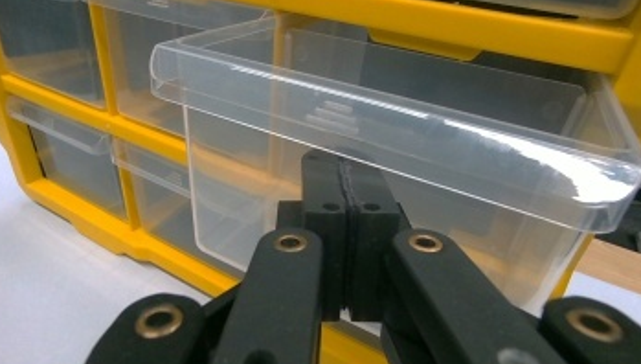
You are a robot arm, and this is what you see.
- depth diff the spot at pixel 87,269 - the spot at pixel 8,335 (centimetres): 5.1
- the spot at pixel 416,149 distance from lens (centimetres): 8.5
- camera-to-spot at pixel 109,94 distance (centimetres): 23.9
- line length the spot at pixel 362,352 to the spot at pixel 8,335 (centimetres): 22.2
- the spot at pixel 327,184 / the spot at pixel 267,0 distance (centimetres): 10.3
- more distant of the spot at pixel 327,184 / the spot at pixel 267,0: spot at pixel 267,0
